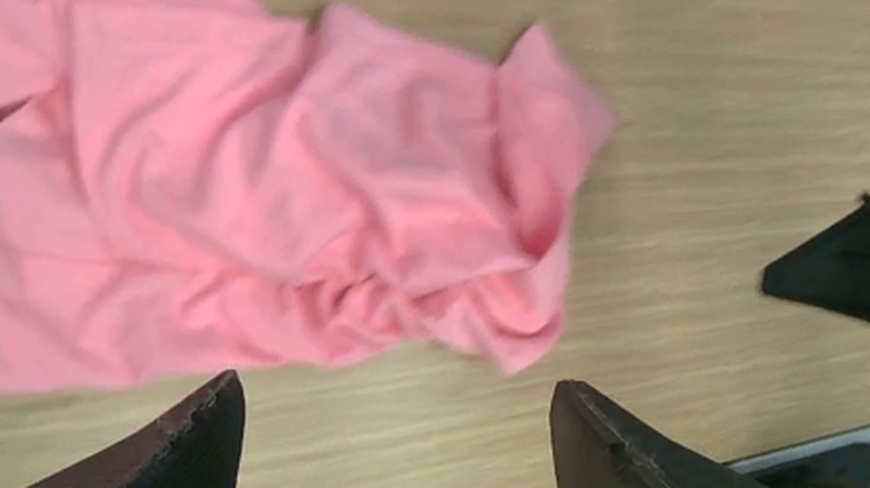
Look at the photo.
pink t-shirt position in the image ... (226, 166)
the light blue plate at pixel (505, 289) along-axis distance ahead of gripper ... Light blue plate not found.
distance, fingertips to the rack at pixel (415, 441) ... Not in the image.
